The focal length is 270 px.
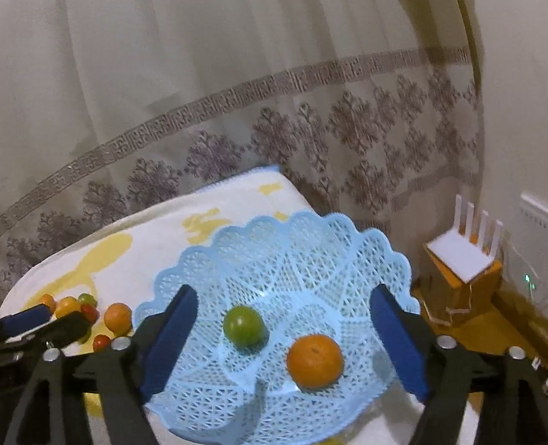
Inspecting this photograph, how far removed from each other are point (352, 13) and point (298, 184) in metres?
0.452

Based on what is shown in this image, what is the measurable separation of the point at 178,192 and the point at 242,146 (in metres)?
0.191

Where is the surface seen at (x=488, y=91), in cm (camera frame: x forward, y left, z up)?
(51.9, -62.5, 38.1)

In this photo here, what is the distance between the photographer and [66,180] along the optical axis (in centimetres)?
50.9

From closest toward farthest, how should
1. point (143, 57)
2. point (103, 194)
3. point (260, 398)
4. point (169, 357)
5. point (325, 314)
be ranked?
point (169, 357), point (260, 398), point (325, 314), point (143, 57), point (103, 194)

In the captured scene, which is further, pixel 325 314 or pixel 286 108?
pixel 286 108

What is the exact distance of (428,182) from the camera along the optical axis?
30.29 inches

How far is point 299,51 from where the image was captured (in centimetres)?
44.1

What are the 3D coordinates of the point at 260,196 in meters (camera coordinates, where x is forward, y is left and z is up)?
(0.436, 0.022, 0.043)

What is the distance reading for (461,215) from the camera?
791mm

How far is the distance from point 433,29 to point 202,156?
74.6 centimetres

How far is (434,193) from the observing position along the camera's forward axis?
2.606 ft

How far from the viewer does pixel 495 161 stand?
609 mm

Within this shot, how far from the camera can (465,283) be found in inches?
26.10

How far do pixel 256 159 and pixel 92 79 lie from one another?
0.445 meters

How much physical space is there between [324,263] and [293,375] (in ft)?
0.379

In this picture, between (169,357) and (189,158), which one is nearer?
(169,357)

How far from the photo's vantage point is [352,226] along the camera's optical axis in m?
0.227

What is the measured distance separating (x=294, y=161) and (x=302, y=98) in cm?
18.2

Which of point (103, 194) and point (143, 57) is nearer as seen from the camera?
point (143, 57)

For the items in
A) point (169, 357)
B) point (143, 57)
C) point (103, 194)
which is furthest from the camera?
point (103, 194)

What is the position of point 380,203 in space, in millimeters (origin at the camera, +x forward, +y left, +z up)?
(627, -264, 46)

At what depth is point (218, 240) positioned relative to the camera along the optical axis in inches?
10.60
